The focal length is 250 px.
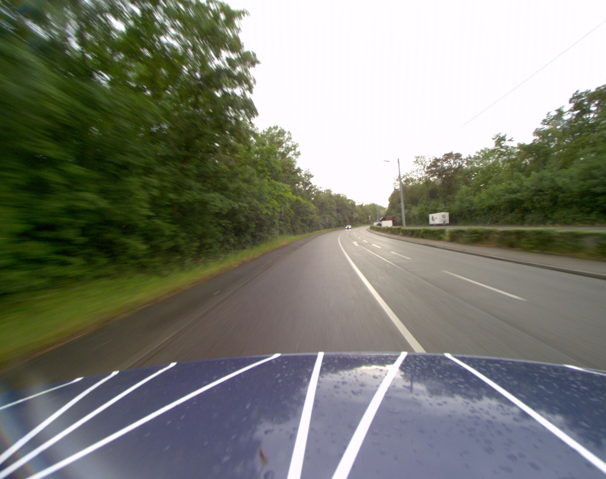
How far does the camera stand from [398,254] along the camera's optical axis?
13.0m

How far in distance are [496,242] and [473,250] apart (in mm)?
1082

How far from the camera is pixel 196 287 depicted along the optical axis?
7.08 m

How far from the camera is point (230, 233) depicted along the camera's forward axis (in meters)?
16.8

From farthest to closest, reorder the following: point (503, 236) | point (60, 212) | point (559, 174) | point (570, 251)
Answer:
point (559, 174) → point (503, 236) → point (570, 251) → point (60, 212)

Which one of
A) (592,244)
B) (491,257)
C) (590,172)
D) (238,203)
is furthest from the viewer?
(590,172)

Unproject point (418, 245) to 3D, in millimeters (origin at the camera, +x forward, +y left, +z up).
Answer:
(17727, -8635, -430)

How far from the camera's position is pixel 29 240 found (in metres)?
6.98

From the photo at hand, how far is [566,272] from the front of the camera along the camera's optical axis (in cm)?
660

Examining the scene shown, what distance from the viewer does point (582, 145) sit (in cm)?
3472

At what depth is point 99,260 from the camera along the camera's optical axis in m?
8.08

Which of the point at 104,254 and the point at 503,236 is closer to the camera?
the point at 104,254

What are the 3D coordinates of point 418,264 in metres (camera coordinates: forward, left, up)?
(9.69, -4.73, -1.01)

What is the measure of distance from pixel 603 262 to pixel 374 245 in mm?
12765

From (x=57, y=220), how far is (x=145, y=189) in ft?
11.0

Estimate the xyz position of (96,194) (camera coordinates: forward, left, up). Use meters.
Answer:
(7.37, 5.77, 1.28)

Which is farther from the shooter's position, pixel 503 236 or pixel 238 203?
pixel 238 203

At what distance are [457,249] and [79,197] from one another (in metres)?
15.9

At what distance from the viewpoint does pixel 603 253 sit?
269 inches

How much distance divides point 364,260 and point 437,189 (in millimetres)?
66161

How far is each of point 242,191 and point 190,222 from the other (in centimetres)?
370

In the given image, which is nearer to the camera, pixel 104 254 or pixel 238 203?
pixel 104 254

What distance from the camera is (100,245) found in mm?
8023
